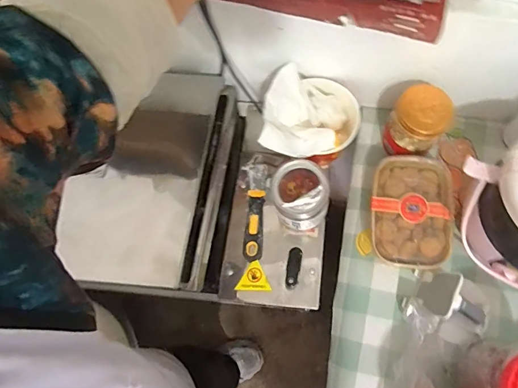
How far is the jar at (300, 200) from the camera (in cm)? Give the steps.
Edges: (300, 159), (300, 233)
Actual span ≈ 11.4 cm
Apparent span = 233 - 159 = 74 px
Focal length ≈ 400 px
Depth = focal length · actual span / apparent span = 400 · 11.4 / 74 = 61.6 cm
